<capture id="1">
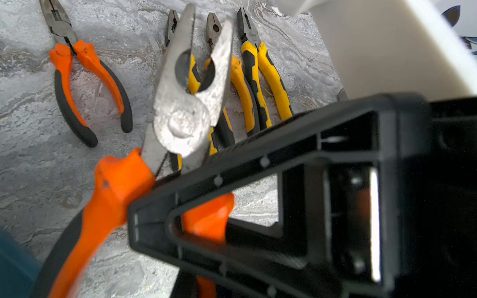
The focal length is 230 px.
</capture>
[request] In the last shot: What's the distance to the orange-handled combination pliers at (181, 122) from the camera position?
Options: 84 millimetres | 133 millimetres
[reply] 84 millimetres
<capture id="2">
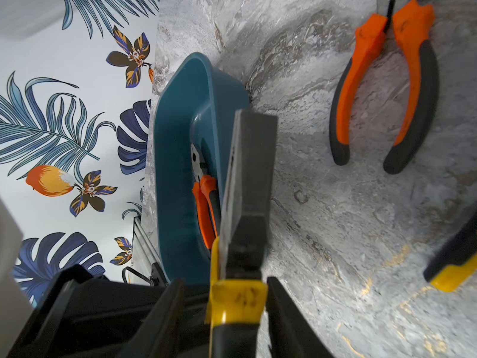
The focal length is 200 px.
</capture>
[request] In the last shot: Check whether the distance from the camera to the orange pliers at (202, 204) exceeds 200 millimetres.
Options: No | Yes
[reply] Yes
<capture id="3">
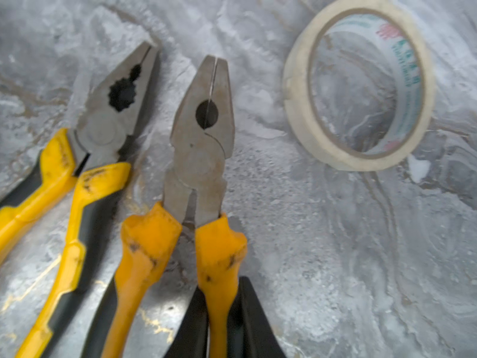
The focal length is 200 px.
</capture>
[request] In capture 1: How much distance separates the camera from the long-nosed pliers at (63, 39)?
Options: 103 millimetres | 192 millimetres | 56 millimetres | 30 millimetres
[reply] 192 millimetres
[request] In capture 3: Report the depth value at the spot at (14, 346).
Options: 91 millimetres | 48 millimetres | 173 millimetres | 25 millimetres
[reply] 91 millimetres
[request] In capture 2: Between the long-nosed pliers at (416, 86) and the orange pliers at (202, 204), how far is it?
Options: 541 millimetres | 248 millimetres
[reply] 248 millimetres
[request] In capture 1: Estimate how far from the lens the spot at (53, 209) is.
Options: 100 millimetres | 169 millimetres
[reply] 169 millimetres
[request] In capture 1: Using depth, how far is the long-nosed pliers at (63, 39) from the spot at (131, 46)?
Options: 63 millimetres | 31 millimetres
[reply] 63 millimetres
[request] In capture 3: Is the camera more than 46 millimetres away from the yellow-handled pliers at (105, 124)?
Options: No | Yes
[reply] Yes
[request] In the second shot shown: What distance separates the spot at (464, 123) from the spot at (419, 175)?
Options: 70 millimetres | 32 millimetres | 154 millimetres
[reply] 32 millimetres
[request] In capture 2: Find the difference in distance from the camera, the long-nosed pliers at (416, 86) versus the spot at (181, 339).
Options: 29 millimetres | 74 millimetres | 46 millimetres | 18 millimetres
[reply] 29 millimetres
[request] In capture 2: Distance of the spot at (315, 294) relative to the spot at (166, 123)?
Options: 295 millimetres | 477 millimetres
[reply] 295 millimetres
